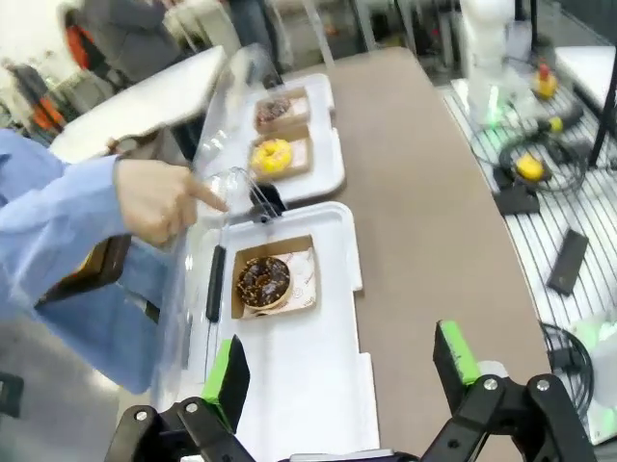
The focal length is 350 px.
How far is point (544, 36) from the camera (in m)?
2.34
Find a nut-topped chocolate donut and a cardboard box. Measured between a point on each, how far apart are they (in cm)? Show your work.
Nut-topped chocolate donut: pixel (264, 281), depth: about 55.9 cm
Cardboard box: pixel (296, 250), depth: about 60.0 cm
Difference across the image: about 7.0 cm
Depth difference = 60.0 - 55.9 = 4.1 cm
Total distance = sqrt(difference across the image^2 + depth difference^2) = sqrt(7.0^2 + 4.1^2) = 8.1 cm
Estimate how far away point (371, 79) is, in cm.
87.0
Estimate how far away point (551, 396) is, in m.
0.08
